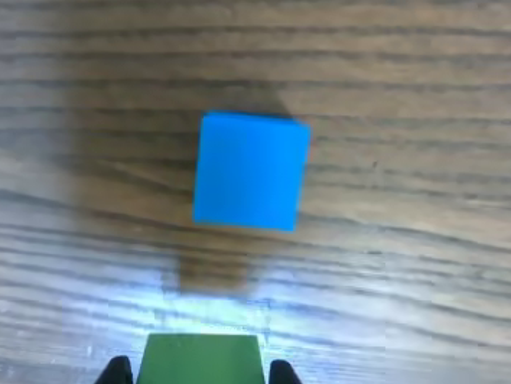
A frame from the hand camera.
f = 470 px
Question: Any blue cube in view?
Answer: Yes.

